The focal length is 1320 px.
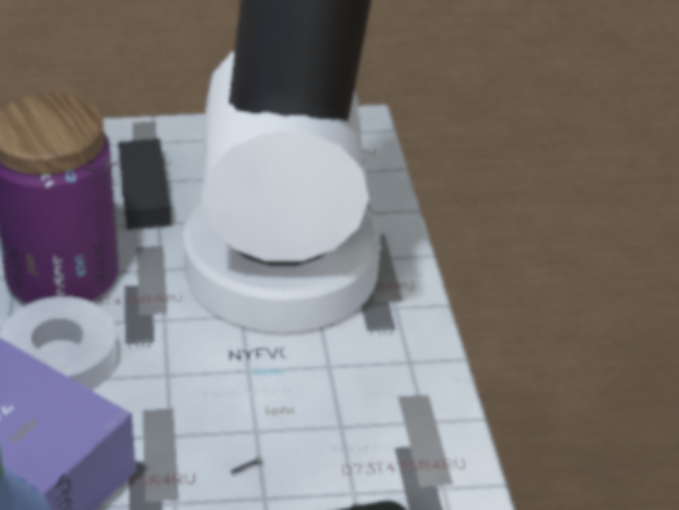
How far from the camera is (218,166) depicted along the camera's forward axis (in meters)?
0.762

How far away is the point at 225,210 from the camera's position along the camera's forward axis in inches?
30.82

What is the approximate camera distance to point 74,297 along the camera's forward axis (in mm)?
832

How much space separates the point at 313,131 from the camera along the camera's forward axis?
754 millimetres

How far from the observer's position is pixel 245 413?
2.570 feet

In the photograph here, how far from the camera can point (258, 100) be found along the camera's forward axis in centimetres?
76.0

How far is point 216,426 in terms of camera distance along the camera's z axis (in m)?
0.774

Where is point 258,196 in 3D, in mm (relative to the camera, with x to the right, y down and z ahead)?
(-47, -34, 777)

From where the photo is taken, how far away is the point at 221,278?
0.823 meters

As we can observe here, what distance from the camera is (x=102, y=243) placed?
2.702 ft
